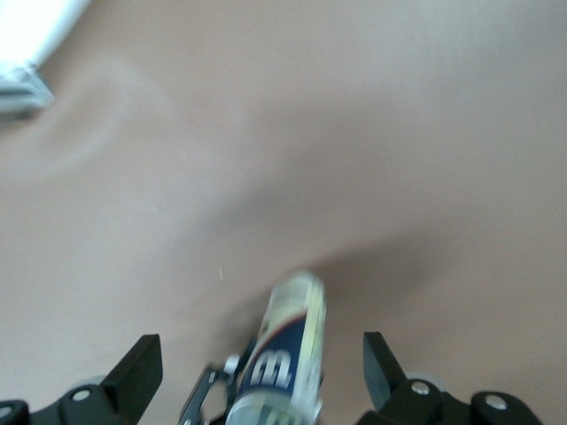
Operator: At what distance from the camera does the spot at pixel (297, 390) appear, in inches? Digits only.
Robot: 11.5
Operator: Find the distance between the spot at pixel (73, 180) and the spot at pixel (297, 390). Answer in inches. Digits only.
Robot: 16.3
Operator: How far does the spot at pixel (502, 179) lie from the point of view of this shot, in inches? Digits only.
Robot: 14.8
